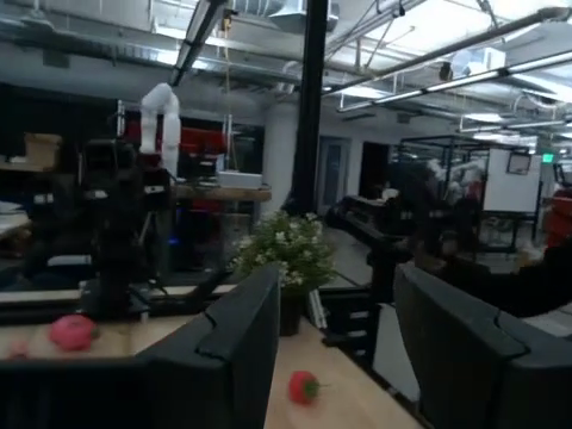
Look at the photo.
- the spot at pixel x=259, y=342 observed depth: 0.08 m
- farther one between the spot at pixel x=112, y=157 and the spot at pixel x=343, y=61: the spot at pixel x=343, y=61
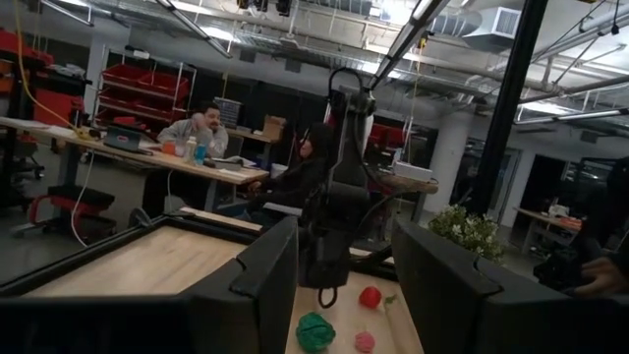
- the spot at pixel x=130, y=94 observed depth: 4.91 m
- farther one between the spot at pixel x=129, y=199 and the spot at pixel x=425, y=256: the spot at pixel x=129, y=199
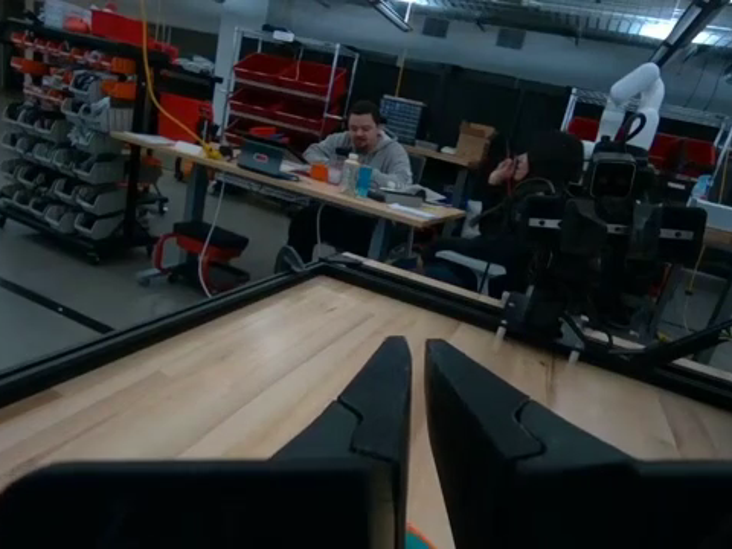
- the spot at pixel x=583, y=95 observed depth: 4.80 m
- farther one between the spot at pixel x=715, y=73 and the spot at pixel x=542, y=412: the spot at pixel x=715, y=73
